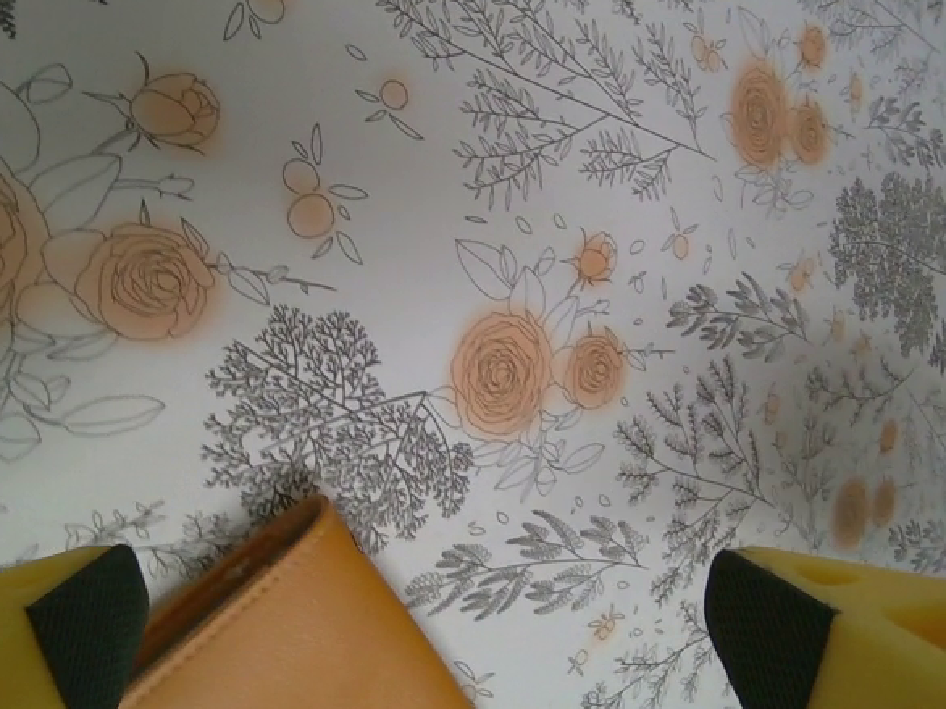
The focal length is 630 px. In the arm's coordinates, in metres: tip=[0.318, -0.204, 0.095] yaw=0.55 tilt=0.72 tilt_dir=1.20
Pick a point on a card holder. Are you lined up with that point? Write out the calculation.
Card holder: pixel (291, 638)
Spot straight below the gripper: (265, 468)
Offset right in the picture ≈ 0.001 m
Offset up in the picture ≈ -0.039 m
Picture right, in the arm's axes = (cos(yaw), sin(yaw)) = (cos(0.55), sin(0.55)) = (0.853, 0.523)
Picture up, in the arm's axes = (-sin(yaw), cos(yaw)) = (-0.523, 0.853)
Move = offset right · picture right + offset up · picture up = 0.001 · (0.853, 0.523) + (-0.039) · (-0.523, 0.853) = (0.021, -0.033) m
Target = tip + move = (0.318, -0.204) + (0.021, -0.033) = (0.339, -0.237) m
Length of the move = √(0.021² + (-0.033)²) = 0.039 m
Lined up (within 0.02 m)? 0.039 ≥ 0.02, so no
